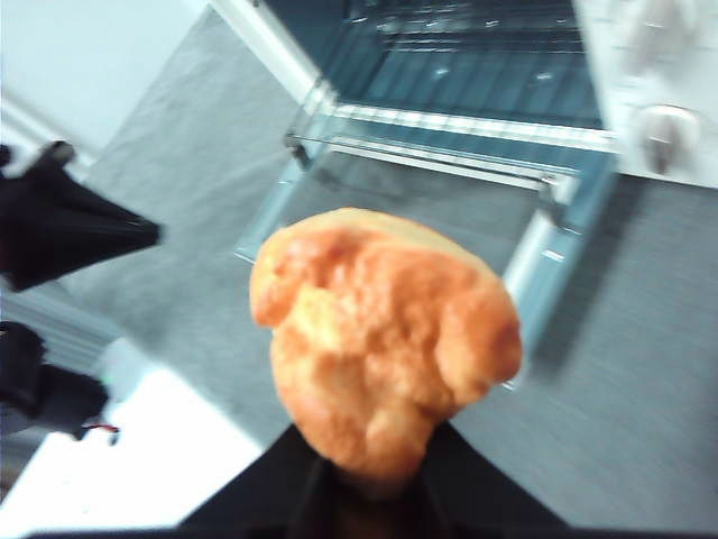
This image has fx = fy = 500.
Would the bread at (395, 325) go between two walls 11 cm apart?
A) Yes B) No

A

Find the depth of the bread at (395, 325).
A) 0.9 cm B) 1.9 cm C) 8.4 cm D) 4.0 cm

C

